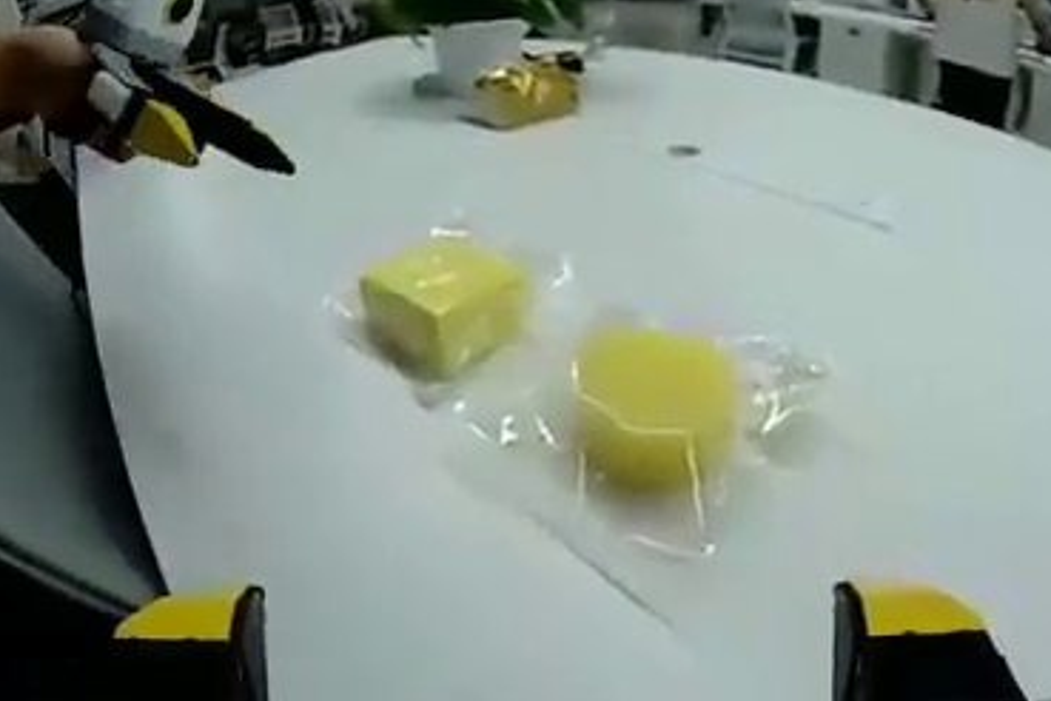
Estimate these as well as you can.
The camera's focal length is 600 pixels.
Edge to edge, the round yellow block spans 2.7 inches.
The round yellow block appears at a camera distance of 10.2 inches.
